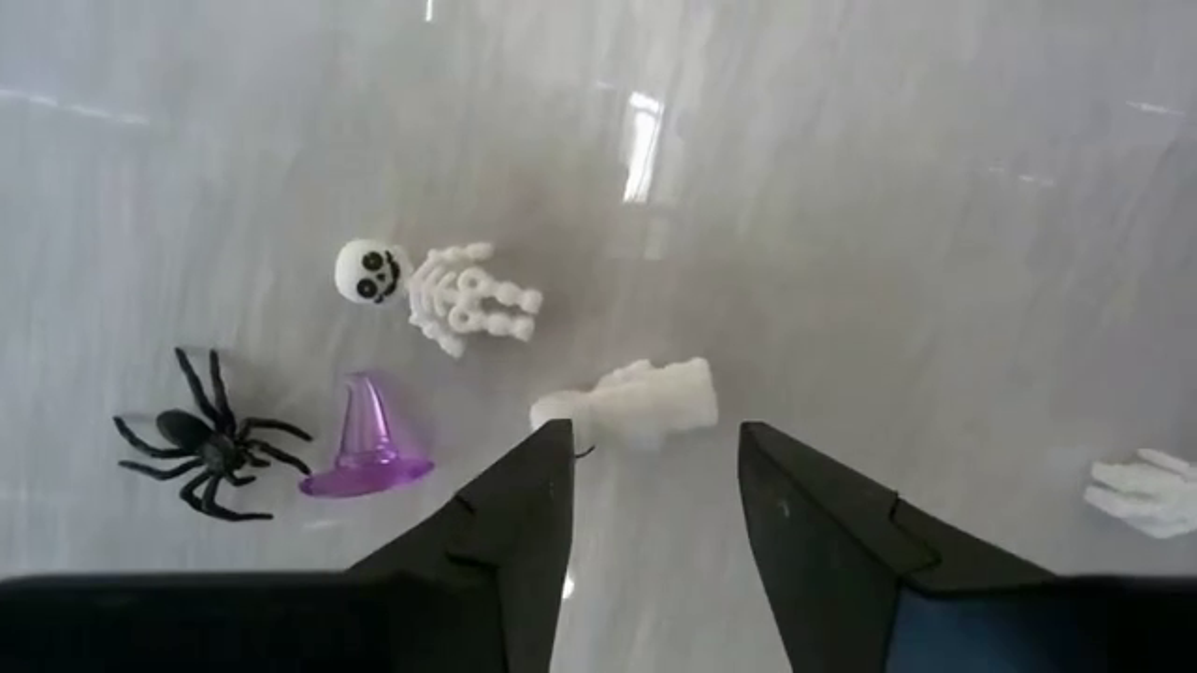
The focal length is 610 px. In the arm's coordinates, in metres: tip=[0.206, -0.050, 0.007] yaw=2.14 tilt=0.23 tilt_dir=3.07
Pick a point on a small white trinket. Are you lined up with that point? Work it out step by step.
Small white trinket: pixel (629, 404)
Going straight down, the gripper lands at: (653, 438)
Error right in the picture ≈ -0.004 m
Error up in the picture ≈ 0.007 m
Picture right, in the arm's axes = (cos(yaw), sin(yaw)) = (cos(2.14), sin(2.14)) = (-0.539, 0.842)
Picture up, in the arm's axes = (-sin(yaw), cos(yaw)) = (-0.842, -0.539)
Move = error right * picture right + error up * picture up = -0.004 * (-0.539, 0.842) + 0.007 * (-0.842, -0.539) = (-0.004, -0.007) m
Target = tip + move = (0.206, -0.050) + (-0.004, -0.007) = (0.202, -0.057) m
Distance to move = sqrt((-0.004)^2 + (-0.007)^2) = 0.008 m
Lined up (within 0.02 m)? 0.008 < 0.02, so yes
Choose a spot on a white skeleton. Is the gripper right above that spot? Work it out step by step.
White skeleton: pixel (444, 296)
Going straight down, the gripper lands at: (653, 438)
Error right in the picture ≈ -0.037 m
Error up in the picture ≈ 0.027 m
Picture right, in the arm's axes = (cos(yaw), sin(yaw)) = (cos(2.14), sin(2.14)) = (-0.539, 0.842)
Picture up, in the arm's axes = (-sin(yaw), cos(yaw)) = (-0.842, -0.539)
Move = error right * picture right + error up * picture up = -0.037 * (-0.539, 0.842) + 0.027 * (-0.842, -0.539) = (-0.003, -0.046) m
Target = tip + move = (0.206, -0.050) + (-0.003, -0.046) = (0.203, -0.096) m
Distance to move = sqrt((-0.003)^2 + (-0.046)^2) = 0.046 m
Lined up (within 0.02 m)? 0.046 >= 0.02, so no
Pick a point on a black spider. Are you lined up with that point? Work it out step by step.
Black spider: pixel (206, 449)
Going straight down, the gripper lands at: (653, 438)
Error right in the picture ≈ -0.081 m
Error up in the picture ≈ 0.000 m
Picture right, in the arm's axes = (cos(yaw), sin(yaw)) = (cos(2.14), sin(2.14)) = (-0.539, 0.842)
Picture up, in the arm's axes = (-sin(yaw), cos(yaw)) = (-0.842, -0.539)
Move = error right * picture right + error up * picture up = -0.081 * (-0.539, 0.842) + 0.000 * (-0.842, -0.539) = (0.044, -0.068) m
Target = tip + move = (0.206, -0.050) + (0.044, -0.068) = (0.250, -0.118) m
Distance to move = sqrt(0.044^2 + (-0.068)^2) = 0.081 m
Lined up (within 0.02 m)? 0.081 >= 0.02, so no
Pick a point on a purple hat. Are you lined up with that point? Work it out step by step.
Purple hat: pixel (365, 440)
Going straight down, the gripper lands at: (653, 438)
Error right in the picture ≈ -0.054 m
Error up in the picture ≈ 0.000 m
Picture right, in the arm's axes = (cos(yaw), sin(yaw)) = (cos(2.14), sin(2.14)) = (-0.539, 0.842)
Picture up, in the arm's axes = (-sin(yaw), cos(yaw)) = (-0.842, -0.539)
Move = error right * picture right + error up * picture up = -0.054 * (-0.539, 0.842) + 0.000 * (-0.842, -0.539) = (0.029, -0.045) m
Target = tip + move = (0.206, -0.050) + (0.029, -0.045) = (0.235, -0.095) m
Distance to move = sqrt(0.029^2 + (-0.045)^2) = 0.054 m
Lined up (within 0.02 m)? 0.054 >= 0.02, so no
